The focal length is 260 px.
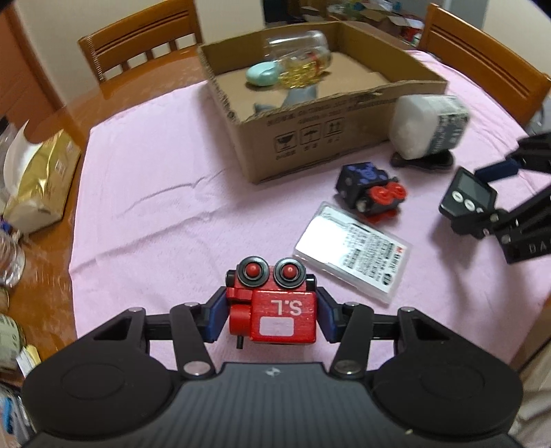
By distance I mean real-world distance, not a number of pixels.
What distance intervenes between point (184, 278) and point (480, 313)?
262 mm

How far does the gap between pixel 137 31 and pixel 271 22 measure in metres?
3.10

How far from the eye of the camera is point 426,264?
7.53 inches

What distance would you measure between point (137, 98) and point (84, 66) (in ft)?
5.98

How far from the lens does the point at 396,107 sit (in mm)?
210

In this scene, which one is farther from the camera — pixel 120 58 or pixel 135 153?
pixel 120 58

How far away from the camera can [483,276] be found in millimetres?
178

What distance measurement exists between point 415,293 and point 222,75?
0.39 meters

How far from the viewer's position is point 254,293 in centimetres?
13.5

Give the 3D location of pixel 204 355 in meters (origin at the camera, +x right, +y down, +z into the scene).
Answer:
(-0.020, 0.036, 0.067)

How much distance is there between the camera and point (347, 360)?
63mm

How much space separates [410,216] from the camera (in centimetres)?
21.4

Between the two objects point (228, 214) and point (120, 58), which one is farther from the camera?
point (120, 58)

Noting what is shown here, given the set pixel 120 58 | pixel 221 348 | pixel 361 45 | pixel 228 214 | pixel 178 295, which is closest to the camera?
pixel 221 348

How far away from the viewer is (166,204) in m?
0.24

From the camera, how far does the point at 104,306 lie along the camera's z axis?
192 mm

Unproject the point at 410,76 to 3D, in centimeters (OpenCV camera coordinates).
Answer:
(18.2, -20.5, 25.7)

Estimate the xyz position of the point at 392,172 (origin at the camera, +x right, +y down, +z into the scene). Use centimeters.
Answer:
(12.3, -6.1, 24.0)

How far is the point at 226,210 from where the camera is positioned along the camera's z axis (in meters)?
0.23

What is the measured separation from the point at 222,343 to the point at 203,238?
0.298 feet

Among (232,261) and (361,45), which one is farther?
(361,45)

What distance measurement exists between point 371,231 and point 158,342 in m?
0.19

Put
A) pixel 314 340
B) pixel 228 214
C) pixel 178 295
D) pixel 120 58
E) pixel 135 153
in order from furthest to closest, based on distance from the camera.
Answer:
pixel 120 58, pixel 135 153, pixel 228 214, pixel 178 295, pixel 314 340
